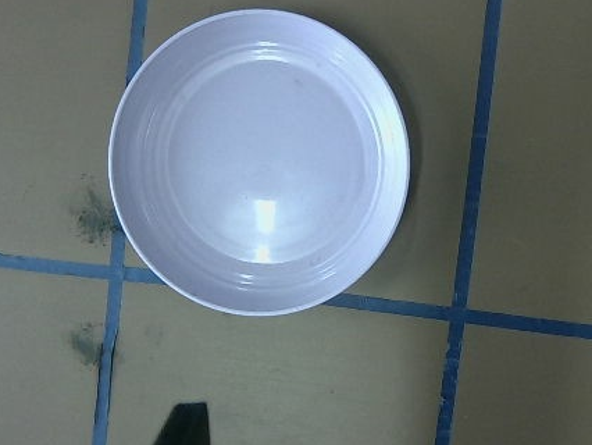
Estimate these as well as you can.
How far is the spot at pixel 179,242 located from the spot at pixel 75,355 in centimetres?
Approximately 11.7 centimetres
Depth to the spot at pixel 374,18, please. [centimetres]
Approximately 42.4 centimetres
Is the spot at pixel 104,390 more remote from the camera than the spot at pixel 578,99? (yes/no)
Yes
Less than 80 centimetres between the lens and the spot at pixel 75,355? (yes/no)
Yes
